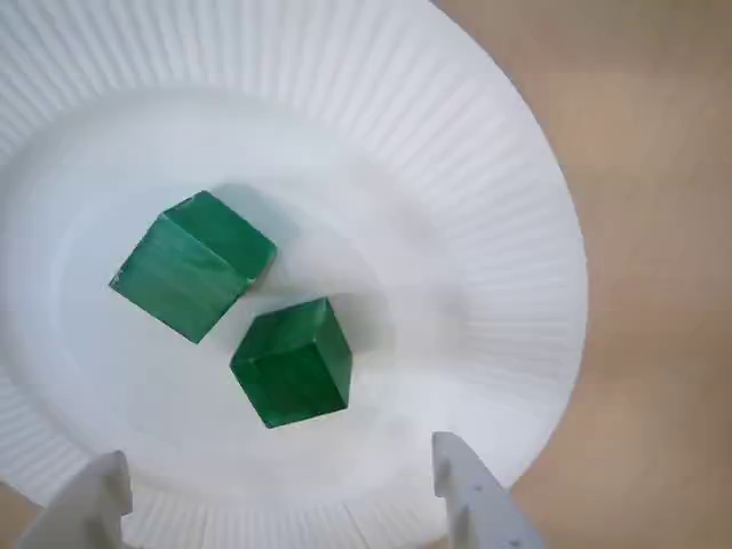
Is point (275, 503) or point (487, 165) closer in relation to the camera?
point (487, 165)

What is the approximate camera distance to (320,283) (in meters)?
0.136

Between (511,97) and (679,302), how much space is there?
0.328ft

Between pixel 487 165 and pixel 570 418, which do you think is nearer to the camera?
pixel 487 165

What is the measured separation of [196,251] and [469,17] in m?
0.097

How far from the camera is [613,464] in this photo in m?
0.170

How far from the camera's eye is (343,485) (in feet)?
0.550

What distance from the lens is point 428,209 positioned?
125 millimetres

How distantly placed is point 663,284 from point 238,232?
0.481ft

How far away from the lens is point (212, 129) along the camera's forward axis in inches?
4.71

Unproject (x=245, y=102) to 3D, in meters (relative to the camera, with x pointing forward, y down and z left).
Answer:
(0.117, -0.058, 0.026)

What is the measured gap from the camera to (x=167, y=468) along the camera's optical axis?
0.550ft

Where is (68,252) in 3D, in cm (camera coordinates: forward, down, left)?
(13.3, -1.6, 8.9)

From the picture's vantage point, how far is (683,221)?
5.15 inches

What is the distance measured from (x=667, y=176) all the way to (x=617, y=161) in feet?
0.060

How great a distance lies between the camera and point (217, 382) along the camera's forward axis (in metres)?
0.150

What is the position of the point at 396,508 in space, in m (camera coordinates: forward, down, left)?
(0.164, 0.085, -0.026)

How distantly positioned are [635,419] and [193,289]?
0.580ft

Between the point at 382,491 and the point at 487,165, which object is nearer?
the point at 487,165

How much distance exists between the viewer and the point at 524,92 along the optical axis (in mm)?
115

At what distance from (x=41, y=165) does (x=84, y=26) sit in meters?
0.043
